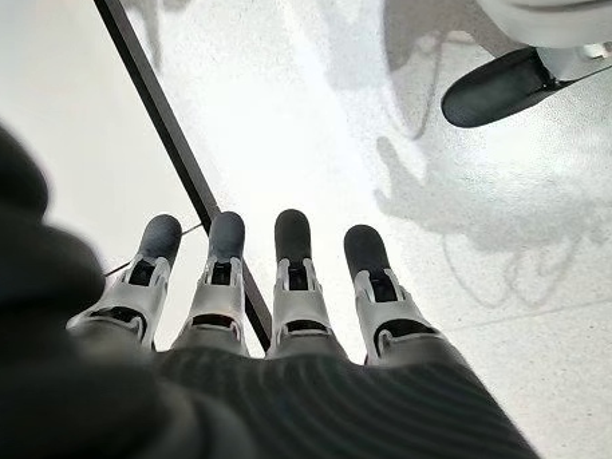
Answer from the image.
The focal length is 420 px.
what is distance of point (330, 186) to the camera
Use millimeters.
That's 643mm.

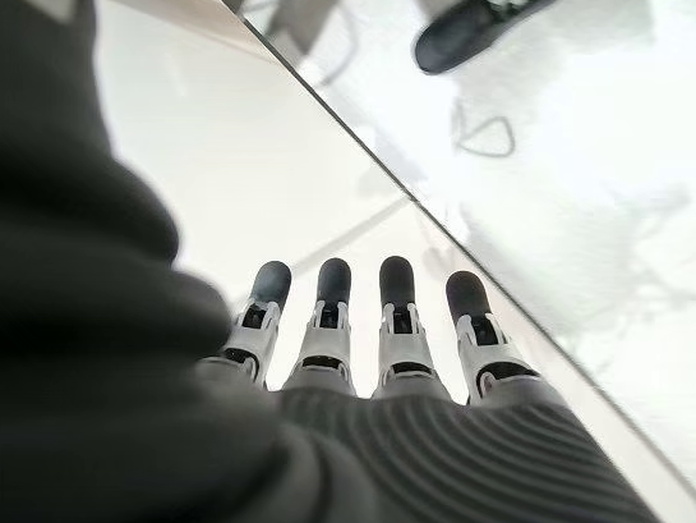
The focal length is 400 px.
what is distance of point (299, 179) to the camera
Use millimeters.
That's 394mm.

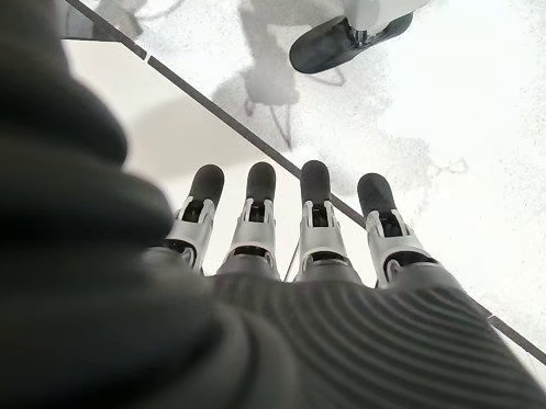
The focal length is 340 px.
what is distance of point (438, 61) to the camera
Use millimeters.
That's 508mm.

